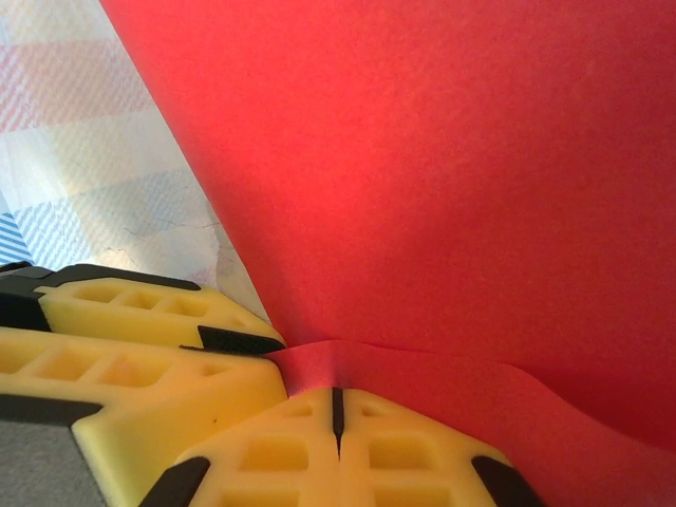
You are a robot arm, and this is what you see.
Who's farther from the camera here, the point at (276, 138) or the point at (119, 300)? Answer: The point at (119, 300), by depth.
